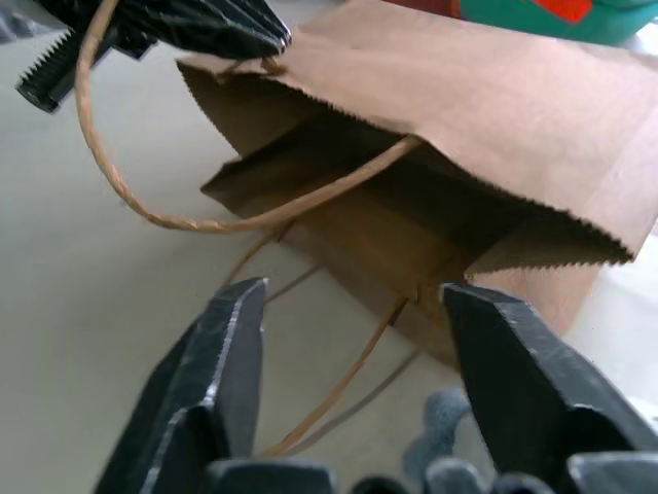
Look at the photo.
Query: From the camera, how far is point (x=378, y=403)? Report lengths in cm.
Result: 17.4 centimetres
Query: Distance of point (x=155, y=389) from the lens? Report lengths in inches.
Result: 2.4 inches
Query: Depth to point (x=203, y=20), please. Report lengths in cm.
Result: 16.0 centimetres
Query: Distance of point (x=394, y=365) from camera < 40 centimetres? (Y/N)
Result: Y
